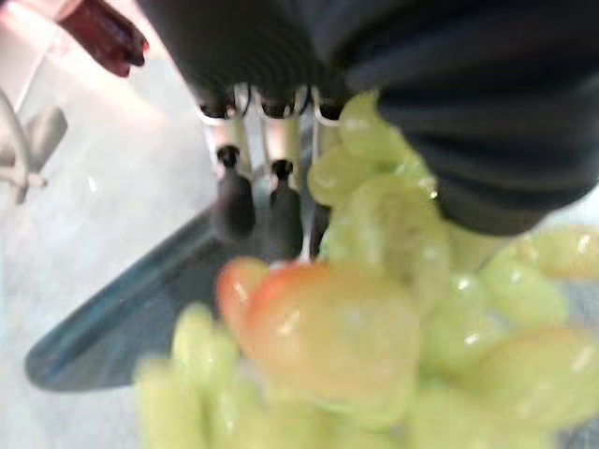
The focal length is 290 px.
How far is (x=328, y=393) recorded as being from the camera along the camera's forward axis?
2.60 inches

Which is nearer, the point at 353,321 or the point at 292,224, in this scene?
the point at 353,321

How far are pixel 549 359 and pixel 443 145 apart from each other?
54 mm

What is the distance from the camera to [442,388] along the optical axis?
7.6 cm

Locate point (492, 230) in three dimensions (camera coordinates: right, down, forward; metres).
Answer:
(0.045, -0.003, 0.070)

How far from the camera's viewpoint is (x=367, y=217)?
78 mm

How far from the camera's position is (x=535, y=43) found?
3.7 centimetres

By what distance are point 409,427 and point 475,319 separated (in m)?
0.03

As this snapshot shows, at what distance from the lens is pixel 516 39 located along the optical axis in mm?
37

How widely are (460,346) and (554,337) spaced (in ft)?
0.07

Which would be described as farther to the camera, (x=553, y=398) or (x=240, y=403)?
(x=240, y=403)

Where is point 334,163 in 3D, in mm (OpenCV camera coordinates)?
(9, -25, 94)

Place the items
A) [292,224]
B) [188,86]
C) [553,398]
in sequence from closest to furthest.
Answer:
1. [553,398]
2. [188,86]
3. [292,224]

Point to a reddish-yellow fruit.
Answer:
(317, 323)

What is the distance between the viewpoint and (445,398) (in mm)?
74

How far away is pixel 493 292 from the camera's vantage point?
0.291ft

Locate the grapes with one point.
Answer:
(401, 233)

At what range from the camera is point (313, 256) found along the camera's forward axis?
131 millimetres

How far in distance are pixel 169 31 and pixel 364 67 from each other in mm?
44
